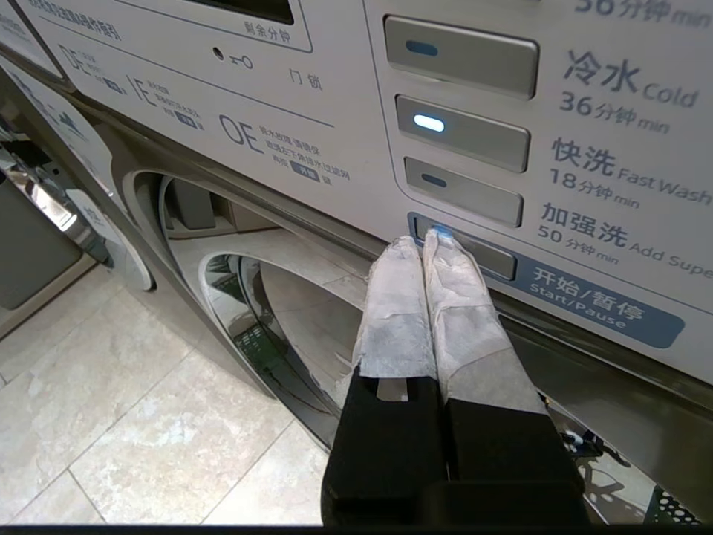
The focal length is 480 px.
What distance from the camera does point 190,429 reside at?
3.584 feet

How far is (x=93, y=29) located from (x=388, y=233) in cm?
12.2

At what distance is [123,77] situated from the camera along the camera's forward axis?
17.3 centimetres

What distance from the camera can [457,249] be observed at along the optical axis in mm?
111

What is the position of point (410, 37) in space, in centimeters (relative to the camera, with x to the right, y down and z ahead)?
(1.0, -4.2, 8.7)

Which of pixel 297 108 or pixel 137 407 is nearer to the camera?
pixel 297 108

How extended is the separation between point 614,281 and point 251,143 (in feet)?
0.344

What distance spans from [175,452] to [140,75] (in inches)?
42.02

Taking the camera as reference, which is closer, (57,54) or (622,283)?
(622,283)

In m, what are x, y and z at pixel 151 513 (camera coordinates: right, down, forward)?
(-0.422, 0.505, 0.998)

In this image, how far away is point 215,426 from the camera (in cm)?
108.4

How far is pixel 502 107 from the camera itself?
8.7 centimetres

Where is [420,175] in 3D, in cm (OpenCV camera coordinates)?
(1.5, -2.2, 11.1)

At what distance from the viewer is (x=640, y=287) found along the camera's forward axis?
9.3cm

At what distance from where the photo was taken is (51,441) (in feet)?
3.788

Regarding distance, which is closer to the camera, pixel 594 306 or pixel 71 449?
pixel 594 306

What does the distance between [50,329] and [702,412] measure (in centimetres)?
157.6

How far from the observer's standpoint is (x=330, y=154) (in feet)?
0.404

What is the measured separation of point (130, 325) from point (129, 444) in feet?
1.122

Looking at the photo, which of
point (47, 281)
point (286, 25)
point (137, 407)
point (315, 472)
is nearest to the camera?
point (286, 25)

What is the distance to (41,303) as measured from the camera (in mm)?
1407

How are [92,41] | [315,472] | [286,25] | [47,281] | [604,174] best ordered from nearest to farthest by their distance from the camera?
1. [604,174]
2. [286,25]
3. [92,41]
4. [315,472]
5. [47,281]

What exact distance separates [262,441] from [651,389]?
1029 millimetres
